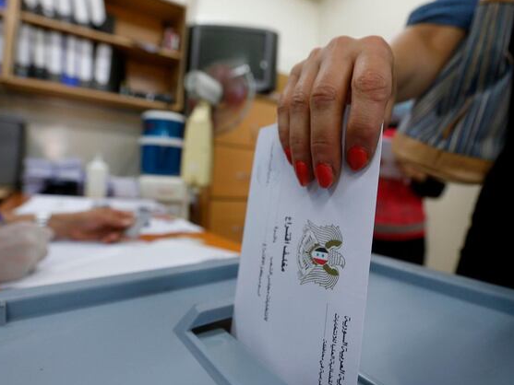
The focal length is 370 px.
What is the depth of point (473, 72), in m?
0.743
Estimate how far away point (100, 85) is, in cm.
173.9
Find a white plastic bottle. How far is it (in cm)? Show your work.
Location: (96, 178)
Edges: (94, 197), (99, 154)
Apparent size = sqrt((99 - 94)^2 + (197 - 154)^2) = 43 px
Real size: about 18.3 cm
Depth = focal length * real size / apparent size = 370 * 18.3 / 43 = 157.5 cm
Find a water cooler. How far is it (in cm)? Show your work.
Location: (163, 160)
Edges: (158, 110), (172, 214)
Apparent size = sqrt((172 - 158)^2 + (214 - 110)^2) = 105 px
Real size: about 45.5 cm
Depth = focal length * real size / apparent size = 370 * 45.5 / 105 = 160.3 cm
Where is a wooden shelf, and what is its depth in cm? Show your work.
Location: (81, 93)
Edges: (4, 80), (172, 108)
Apparent size = sqrt((172 - 4)^2 + (108 - 80)^2) = 170 px
Real size: about 75.9 cm
Depth = focal length * real size / apparent size = 370 * 75.9 / 170 = 165.2 cm
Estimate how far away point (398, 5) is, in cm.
215.3
